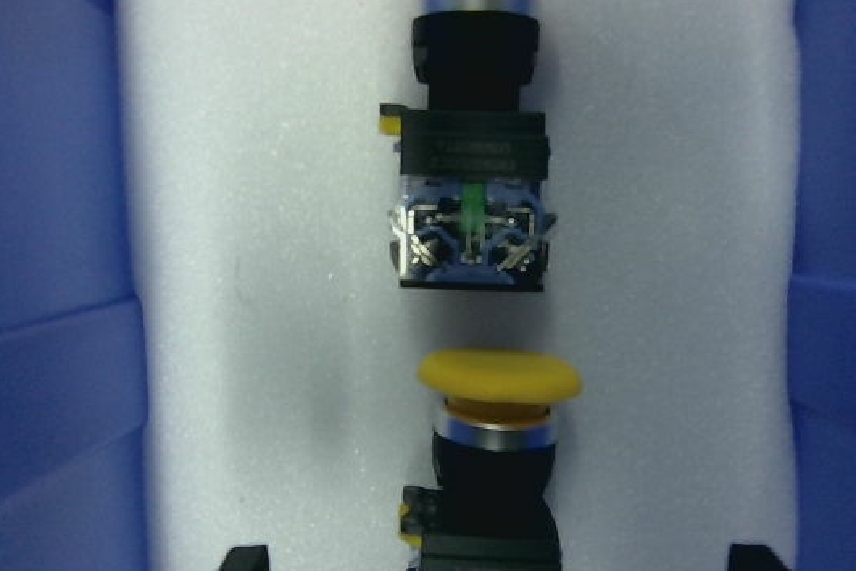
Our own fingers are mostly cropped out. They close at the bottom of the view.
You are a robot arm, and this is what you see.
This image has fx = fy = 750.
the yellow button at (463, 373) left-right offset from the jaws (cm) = left 0.9
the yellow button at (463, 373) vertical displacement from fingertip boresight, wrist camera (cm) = up 3.7
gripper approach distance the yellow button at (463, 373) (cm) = 1.5
